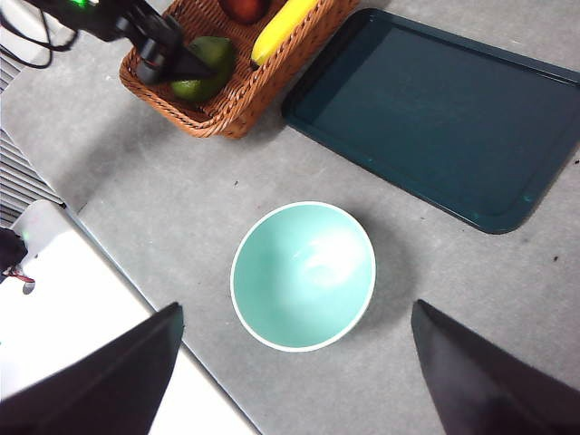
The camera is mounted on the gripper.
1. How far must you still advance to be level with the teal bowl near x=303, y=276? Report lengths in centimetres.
22
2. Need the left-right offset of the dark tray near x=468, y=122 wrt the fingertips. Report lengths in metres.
right 0.15
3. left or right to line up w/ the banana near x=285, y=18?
left
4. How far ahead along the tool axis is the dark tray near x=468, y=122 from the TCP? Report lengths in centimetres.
27
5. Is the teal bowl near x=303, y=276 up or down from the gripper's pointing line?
down
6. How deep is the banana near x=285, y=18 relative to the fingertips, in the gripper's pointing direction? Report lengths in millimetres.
371
